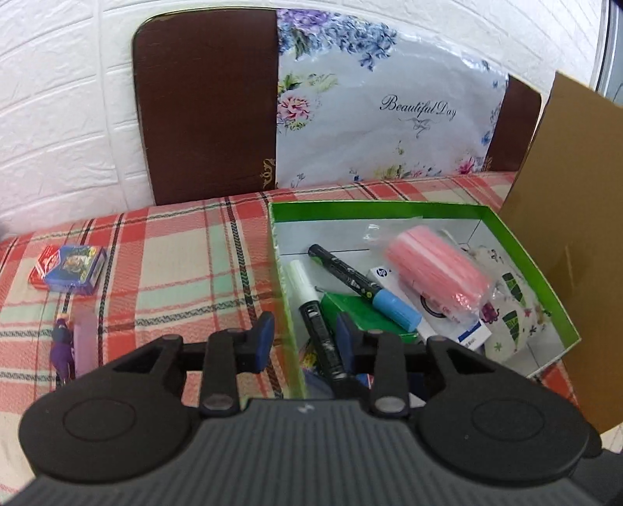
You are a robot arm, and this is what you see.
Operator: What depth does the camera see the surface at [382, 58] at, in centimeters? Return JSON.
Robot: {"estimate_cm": 32}
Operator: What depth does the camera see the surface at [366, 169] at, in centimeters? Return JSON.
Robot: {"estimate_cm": 45}
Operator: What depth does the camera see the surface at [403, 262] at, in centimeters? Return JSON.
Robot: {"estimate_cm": 23}
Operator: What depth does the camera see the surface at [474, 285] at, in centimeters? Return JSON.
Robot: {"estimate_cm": 21}
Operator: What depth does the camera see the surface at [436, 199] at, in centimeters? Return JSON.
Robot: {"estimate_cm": 43}
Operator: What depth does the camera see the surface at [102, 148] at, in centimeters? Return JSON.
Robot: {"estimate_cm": 29}
